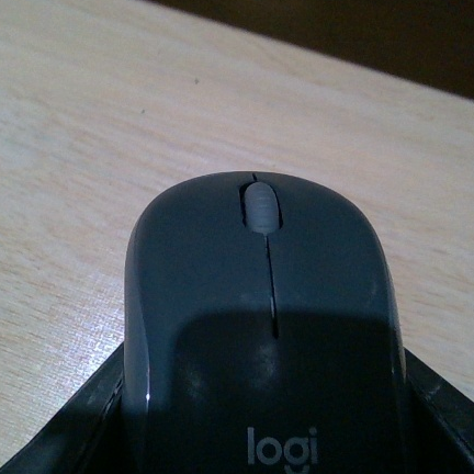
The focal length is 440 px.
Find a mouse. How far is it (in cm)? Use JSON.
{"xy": [263, 399], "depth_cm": 7.2}
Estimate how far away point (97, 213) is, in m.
0.12
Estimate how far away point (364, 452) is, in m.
0.07
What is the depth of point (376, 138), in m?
0.14
